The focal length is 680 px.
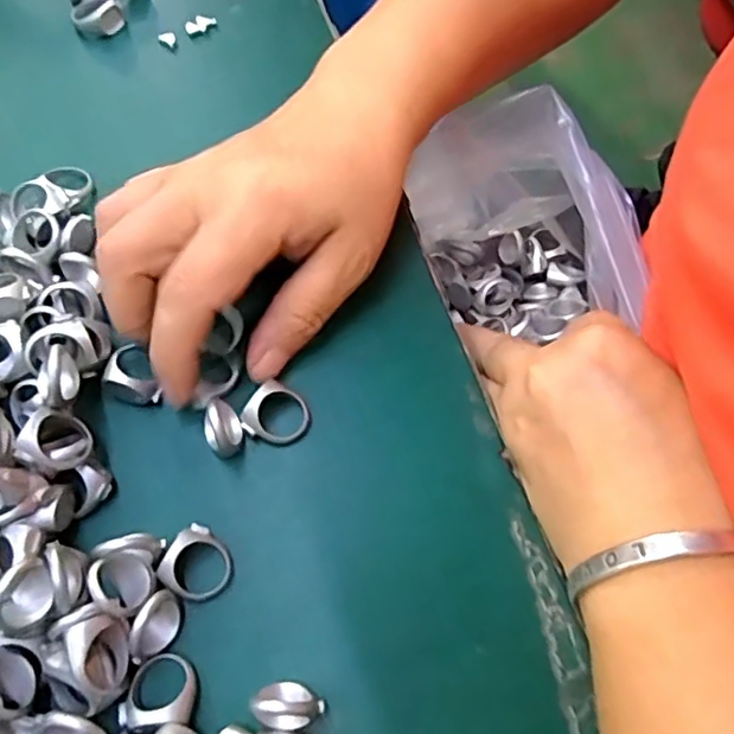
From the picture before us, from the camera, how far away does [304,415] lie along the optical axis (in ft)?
0.82

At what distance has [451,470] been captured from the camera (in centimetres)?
24.6

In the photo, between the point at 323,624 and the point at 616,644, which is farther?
the point at 323,624

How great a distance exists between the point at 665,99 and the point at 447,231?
1.08 m

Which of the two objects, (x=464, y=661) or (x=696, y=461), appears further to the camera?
(x=464, y=661)

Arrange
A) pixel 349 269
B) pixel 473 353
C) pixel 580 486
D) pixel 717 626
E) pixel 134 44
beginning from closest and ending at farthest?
pixel 717 626, pixel 580 486, pixel 349 269, pixel 473 353, pixel 134 44

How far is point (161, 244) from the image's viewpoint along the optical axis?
0.23m

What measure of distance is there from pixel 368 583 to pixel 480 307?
0.18 m

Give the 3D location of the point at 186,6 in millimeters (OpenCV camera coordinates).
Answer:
(-90, -181, 342)

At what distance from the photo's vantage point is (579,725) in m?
0.21

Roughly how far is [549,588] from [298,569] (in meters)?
0.09

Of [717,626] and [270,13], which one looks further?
[270,13]

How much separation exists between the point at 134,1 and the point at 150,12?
11 mm

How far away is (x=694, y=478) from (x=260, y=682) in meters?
0.15

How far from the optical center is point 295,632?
0.739 ft

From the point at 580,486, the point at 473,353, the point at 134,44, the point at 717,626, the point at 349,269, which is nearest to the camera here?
the point at 717,626

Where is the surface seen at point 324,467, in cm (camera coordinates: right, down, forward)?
(-1.6, 3.7, 24.8)

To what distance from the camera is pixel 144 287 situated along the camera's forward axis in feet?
0.76

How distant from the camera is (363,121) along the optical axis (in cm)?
24.8

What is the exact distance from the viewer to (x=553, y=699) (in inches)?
8.45

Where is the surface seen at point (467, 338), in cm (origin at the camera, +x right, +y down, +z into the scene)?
(4.3, -1.2, 29.1)

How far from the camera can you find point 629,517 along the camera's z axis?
196 millimetres

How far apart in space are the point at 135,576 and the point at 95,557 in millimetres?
14
